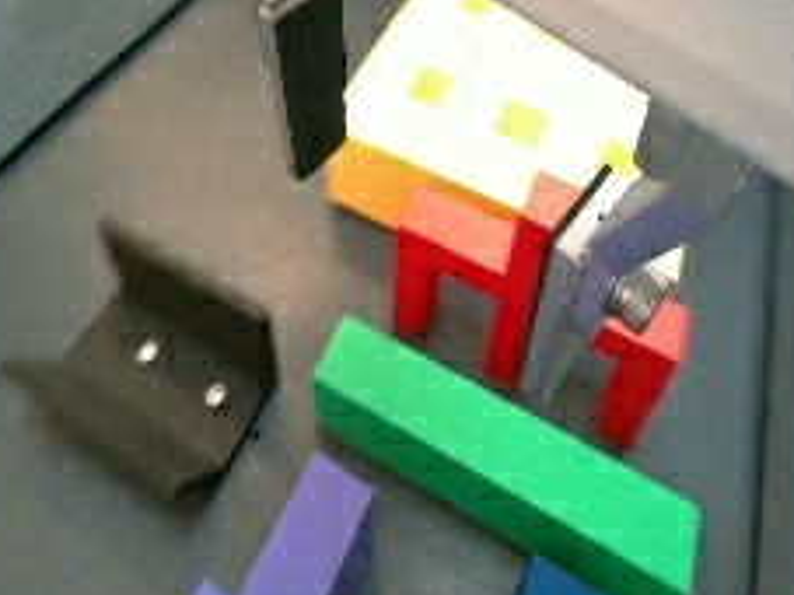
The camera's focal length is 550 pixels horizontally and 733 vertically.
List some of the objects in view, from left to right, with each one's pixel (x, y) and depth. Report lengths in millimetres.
black metal bracket: [173, 376]; 324 mm
red block: [438, 236]; 300 mm

